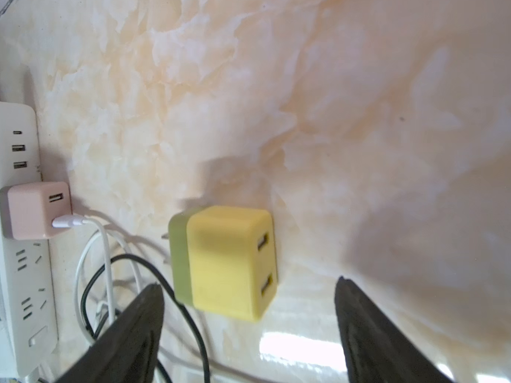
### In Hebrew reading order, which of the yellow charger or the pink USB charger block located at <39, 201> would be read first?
the yellow charger

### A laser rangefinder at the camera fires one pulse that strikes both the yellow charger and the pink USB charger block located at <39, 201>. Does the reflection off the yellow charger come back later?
no

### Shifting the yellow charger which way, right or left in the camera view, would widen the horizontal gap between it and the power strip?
right

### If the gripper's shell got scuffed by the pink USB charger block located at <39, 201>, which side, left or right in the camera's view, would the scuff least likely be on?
right

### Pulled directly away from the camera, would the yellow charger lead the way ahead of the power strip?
no

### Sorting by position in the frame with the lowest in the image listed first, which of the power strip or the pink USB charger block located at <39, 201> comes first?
the pink USB charger block

